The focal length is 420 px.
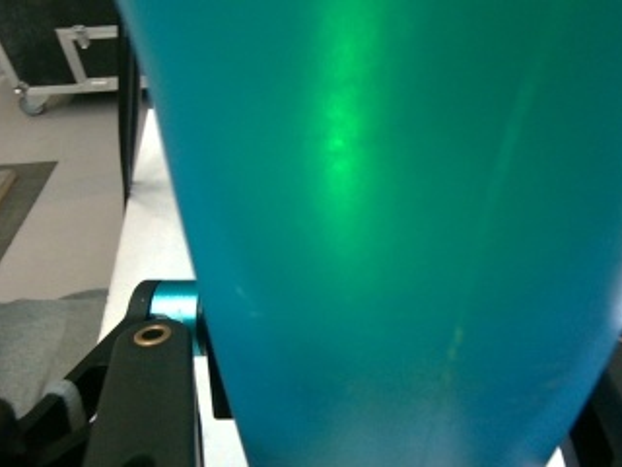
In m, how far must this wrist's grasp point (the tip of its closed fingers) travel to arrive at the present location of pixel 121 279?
0.218

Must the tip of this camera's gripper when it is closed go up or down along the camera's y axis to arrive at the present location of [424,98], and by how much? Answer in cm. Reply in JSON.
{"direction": "up", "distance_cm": 1.8}

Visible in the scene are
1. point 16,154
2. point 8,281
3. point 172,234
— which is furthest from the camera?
point 16,154

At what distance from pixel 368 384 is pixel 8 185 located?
1.770m

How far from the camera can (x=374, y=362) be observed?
0.051 meters

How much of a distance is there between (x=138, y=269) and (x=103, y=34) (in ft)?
5.922

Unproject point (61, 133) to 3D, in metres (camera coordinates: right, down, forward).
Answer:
(-1.035, -0.415, 1.750)

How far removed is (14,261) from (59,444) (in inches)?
54.92

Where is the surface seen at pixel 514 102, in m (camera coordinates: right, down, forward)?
(0.017, -0.011, 0.035)

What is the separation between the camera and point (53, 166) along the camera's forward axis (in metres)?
1.568

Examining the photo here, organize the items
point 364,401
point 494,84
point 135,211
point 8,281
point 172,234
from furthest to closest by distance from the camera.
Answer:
point 8,281, point 135,211, point 172,234, point 364,401, point 494,84

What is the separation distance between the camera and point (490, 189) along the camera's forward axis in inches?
1.52

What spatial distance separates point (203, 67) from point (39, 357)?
36.1cm

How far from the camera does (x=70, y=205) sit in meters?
1.387

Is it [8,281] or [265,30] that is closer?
[265,30]

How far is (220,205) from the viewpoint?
0.045 meters

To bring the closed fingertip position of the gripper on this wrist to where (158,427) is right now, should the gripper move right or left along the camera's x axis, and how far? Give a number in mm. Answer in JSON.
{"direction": "left", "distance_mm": 30}

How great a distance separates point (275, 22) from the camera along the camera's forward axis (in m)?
0.034

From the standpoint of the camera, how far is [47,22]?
5.545 ft

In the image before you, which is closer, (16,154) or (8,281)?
(8,281)

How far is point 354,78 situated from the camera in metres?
0.035

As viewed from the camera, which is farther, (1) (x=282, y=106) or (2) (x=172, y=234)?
(2) (x=172, y=234)

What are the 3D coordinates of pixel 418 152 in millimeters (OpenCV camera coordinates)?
(10, -7, 37)

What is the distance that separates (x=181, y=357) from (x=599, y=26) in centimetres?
6.7

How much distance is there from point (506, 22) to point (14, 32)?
2218 mm

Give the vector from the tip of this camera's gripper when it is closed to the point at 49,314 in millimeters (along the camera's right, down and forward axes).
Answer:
(-227, 61, 239)

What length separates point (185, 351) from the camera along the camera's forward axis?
7.0cm
